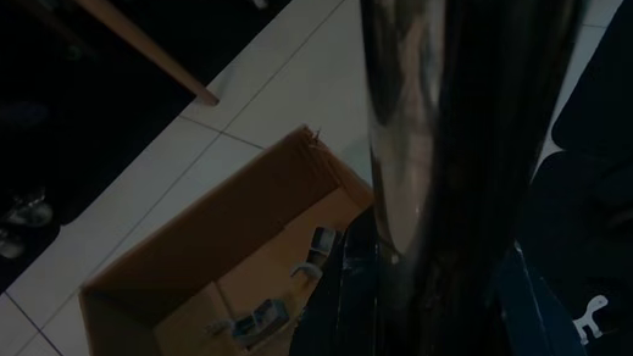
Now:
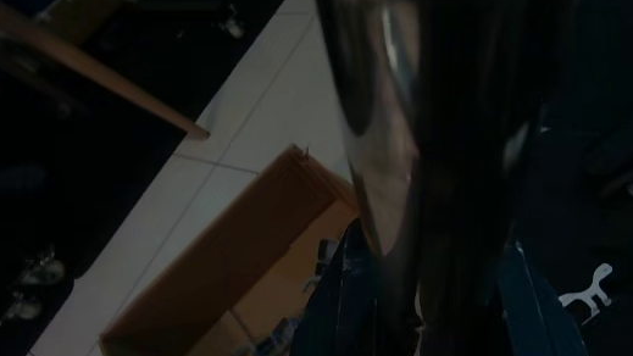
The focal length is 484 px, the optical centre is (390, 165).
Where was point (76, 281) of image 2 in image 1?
[62, 227]
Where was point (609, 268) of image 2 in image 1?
[604, 301]
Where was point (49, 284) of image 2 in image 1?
[34, 227]
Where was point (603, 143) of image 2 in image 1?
[617, 174]
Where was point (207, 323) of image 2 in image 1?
[190, 292]
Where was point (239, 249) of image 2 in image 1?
[233, 222]
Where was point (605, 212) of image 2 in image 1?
[609, 244]
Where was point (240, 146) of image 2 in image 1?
[248, 119]
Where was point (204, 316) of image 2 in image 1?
[187, 284]
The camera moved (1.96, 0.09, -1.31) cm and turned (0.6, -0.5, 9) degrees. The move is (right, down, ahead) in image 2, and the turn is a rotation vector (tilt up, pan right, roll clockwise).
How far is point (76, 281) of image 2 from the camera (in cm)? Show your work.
Same point in image 1: (62, 227)
Lens distortion: small
Without the rotation = (62, 227) rotated by (-0.6, 0.5, -9) degrees = (82, 282)
Parallax in x = 82 − 76 = 6 px, too small to triangulate
Depth by eye ≈ 103.1 cm
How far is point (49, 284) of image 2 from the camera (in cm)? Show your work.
Same point in image 1: (34, 227)
Lens distortion: small
Without the rotation = (34, 227) rotated by (-0.6, 0.5, -9) degrees = (54, 286)
Parallax in x = 54 − 49 = 5 px, too small to triangulate
Depth by eye ≈ 101.7 cm
